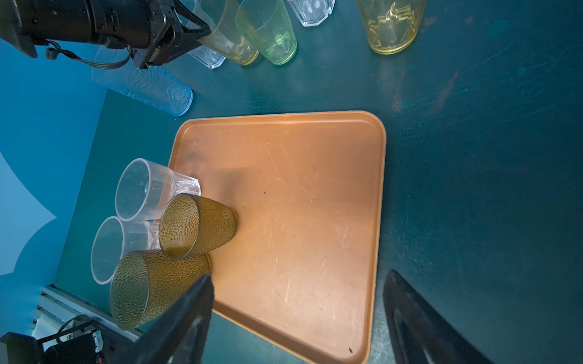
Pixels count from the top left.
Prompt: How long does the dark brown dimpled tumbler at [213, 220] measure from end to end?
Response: About 9.4 cm, I think.

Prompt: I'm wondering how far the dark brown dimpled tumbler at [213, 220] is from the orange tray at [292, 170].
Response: About 11.9 cm apart.

